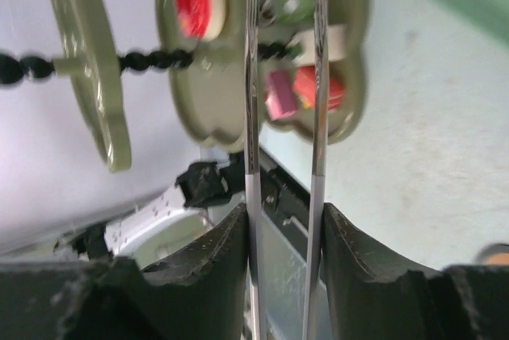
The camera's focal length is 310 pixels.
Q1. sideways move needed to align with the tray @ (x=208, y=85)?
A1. About 0.094 metres to the left, I think.

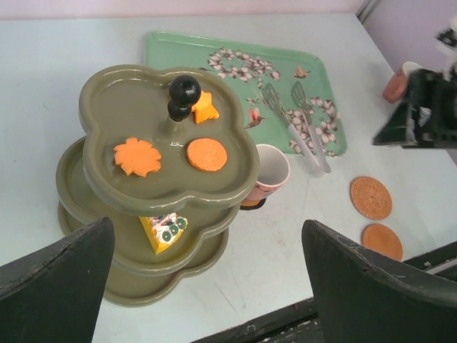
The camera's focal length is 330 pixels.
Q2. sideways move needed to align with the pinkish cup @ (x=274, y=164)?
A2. About 0.115 metres to the right, I think.

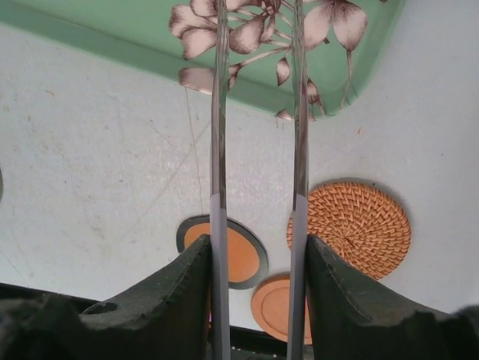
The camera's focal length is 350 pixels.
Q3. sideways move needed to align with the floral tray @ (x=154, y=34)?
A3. About 0.072 metres to the left, I think.

